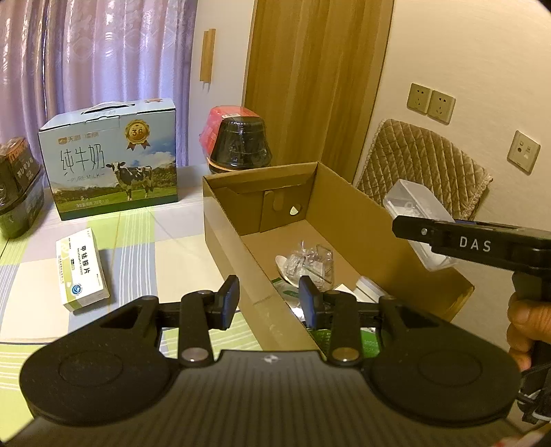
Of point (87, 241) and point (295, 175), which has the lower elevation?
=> point (87, 241)
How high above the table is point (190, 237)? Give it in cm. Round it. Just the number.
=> 0
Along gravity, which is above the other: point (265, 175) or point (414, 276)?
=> point (265, 175)
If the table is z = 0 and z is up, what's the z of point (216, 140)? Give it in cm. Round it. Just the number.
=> 13
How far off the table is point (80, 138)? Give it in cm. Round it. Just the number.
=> 17
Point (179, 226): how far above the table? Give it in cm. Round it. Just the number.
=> 0
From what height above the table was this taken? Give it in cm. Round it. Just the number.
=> 30
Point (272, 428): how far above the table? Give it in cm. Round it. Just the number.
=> 25
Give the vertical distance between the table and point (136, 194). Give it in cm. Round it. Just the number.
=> 3
